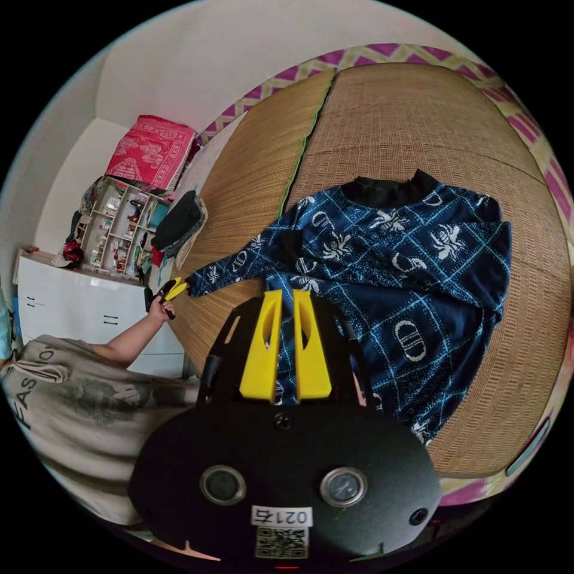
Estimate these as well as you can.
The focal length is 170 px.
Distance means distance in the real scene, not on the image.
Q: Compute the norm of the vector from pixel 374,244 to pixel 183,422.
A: 11.7 inches
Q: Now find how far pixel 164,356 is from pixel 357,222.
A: 87.2 inches
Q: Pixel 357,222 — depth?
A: 11.3 inches
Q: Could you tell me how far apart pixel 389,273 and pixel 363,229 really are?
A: 3.8 inches
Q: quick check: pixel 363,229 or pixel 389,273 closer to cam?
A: pixel 389,273
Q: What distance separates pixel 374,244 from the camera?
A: 9.8 inches
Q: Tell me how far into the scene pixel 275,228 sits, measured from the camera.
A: 15.7 inches
